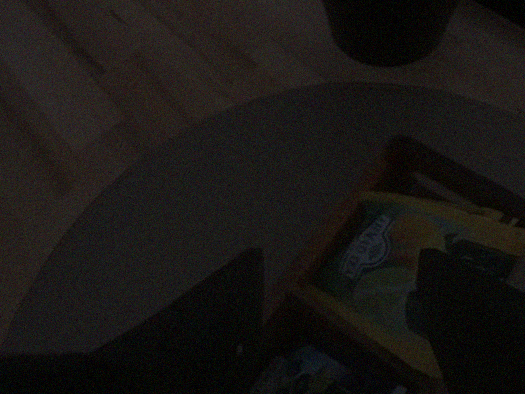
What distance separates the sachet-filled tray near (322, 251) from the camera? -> about 19.1 cm
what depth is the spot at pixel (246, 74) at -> about 31.6 cm
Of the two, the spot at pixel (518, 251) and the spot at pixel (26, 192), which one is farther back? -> the spot at pixel (26, 192)
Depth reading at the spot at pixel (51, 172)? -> about 30.3 cm
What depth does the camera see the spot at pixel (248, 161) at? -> about 28.0 cm
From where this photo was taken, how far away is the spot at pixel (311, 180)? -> about 26.6 cm
